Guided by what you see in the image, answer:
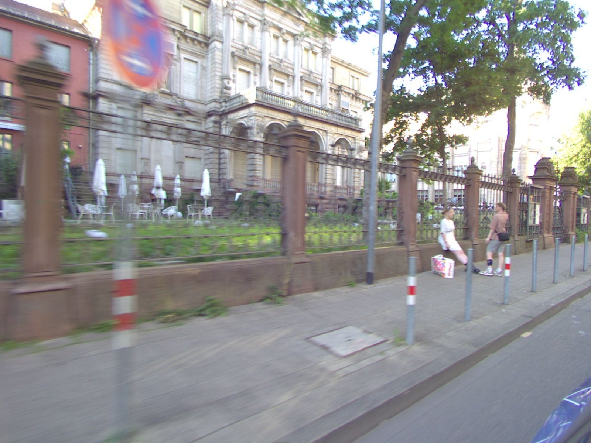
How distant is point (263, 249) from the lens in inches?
243

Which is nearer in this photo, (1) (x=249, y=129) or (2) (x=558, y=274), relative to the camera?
(1) (x=249, y=129)

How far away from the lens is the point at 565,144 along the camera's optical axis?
29356mm

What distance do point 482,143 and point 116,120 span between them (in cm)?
6538

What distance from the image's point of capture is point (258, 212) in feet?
17.3

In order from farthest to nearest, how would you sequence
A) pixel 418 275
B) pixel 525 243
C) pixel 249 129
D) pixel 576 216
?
pixel 576 216 → pixel 525 243 → pixel 418 275 → pixel 249 129

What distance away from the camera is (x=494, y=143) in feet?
192

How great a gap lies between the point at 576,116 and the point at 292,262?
1212 inches

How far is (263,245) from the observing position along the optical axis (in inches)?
253

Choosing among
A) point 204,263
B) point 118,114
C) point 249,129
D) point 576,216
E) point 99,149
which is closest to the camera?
point 118,114

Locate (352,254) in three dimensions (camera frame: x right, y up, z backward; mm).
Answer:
(1031, -567, -6673)

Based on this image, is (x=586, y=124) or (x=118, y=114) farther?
(x=586, y=124)

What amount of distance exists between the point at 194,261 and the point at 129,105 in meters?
3.40

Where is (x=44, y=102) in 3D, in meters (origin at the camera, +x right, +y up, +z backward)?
(-2.38, 1.09, -3.37)

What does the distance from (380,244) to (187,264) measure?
501cm

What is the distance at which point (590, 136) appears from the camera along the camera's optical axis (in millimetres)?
25319

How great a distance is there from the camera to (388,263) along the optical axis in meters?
7.39

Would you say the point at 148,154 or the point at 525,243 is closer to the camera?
the point at 525,243

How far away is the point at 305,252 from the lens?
5.86 meters

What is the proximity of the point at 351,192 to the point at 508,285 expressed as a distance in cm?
361

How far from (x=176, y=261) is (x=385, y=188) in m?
5.60

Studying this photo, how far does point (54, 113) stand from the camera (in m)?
3.42

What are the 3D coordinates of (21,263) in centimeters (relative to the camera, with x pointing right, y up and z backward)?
(-262, -38, -341)
